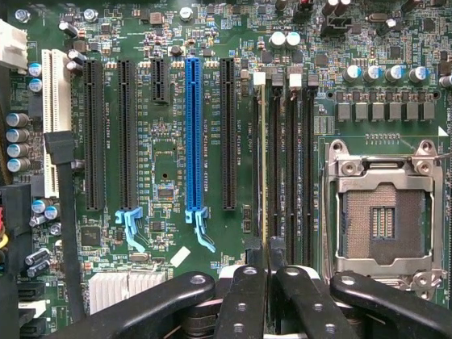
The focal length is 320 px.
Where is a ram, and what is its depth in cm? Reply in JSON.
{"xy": [263, 161], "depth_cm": 19.2}
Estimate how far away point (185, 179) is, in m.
0.199
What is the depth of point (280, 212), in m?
0.197
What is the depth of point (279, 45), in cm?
19.0
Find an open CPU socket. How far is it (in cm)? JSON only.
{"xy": [385, 214], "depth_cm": 19.7}
